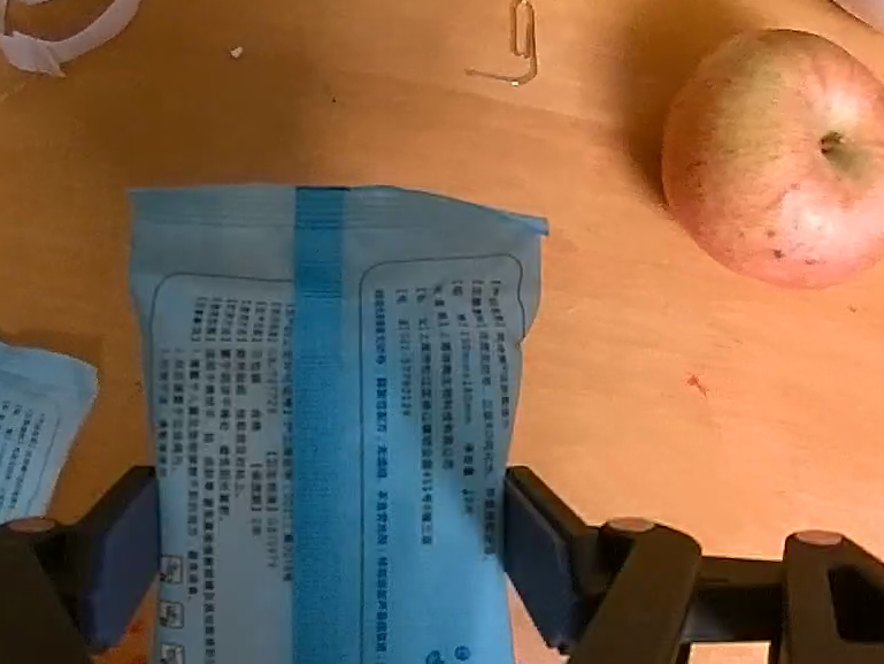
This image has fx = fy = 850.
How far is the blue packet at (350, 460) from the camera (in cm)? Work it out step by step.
True span ≈ 5.2 cm
Opposite edges: (156, 458), (505, 462)
Apparent span = √((505 − 156)² + (462 − 458)²) = 349 px
Depth = focal length × true span ÷ apparent span = 850 × 5.2 ÷ 349 = 12.7 cm
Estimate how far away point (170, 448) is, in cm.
12.2
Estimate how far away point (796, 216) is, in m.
0.20
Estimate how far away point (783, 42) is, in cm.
21.2
